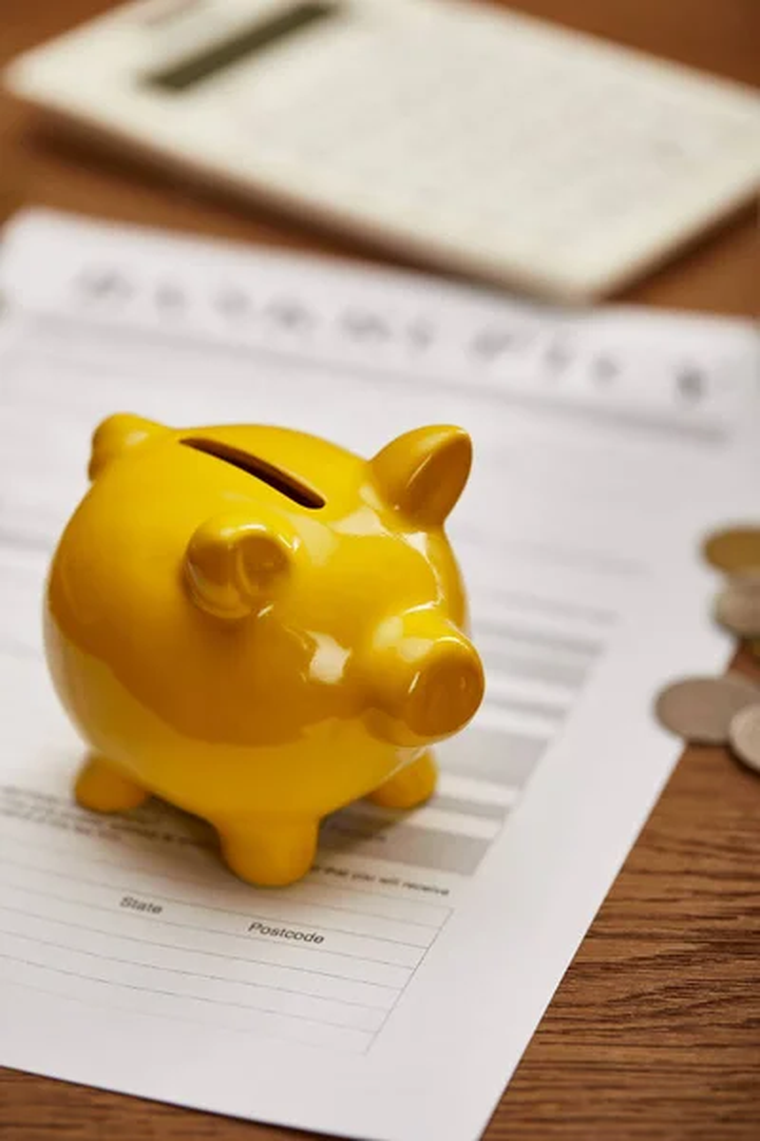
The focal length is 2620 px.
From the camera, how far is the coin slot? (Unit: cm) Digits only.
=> 55.6
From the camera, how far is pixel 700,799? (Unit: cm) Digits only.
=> 59.5
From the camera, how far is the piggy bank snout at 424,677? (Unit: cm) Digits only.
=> 53.0
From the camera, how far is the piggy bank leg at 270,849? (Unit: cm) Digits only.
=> 56.3
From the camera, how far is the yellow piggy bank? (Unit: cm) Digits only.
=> 53.3
